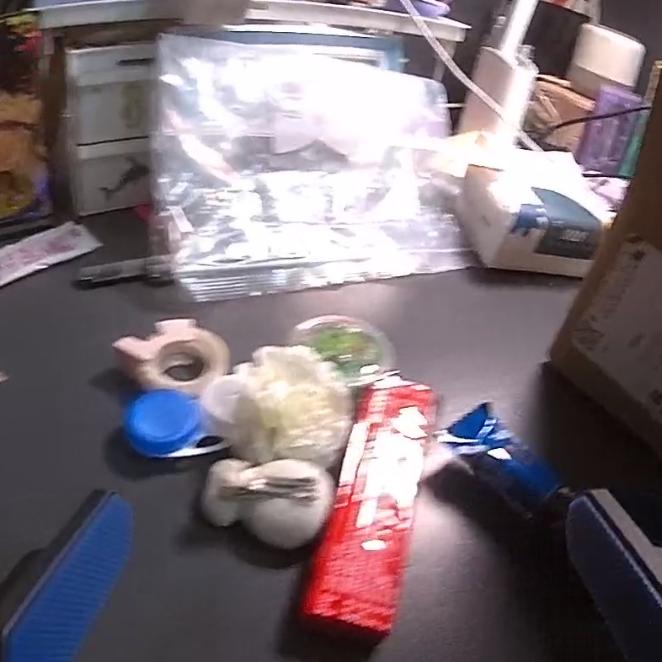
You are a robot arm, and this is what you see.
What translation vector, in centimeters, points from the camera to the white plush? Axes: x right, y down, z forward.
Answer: (-2.9, 5.6, 17.8)
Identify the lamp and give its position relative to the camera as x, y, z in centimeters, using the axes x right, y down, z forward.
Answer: (18.1, -34.1, 41.3)
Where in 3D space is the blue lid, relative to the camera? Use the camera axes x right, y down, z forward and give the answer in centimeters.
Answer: (-7.6, 3.3, 20.0)
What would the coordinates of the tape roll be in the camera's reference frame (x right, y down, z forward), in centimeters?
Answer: (-8.2, 1.1, 24.2)
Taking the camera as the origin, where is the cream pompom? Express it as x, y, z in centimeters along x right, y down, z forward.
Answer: (-2.3, 2.3, 20.0)
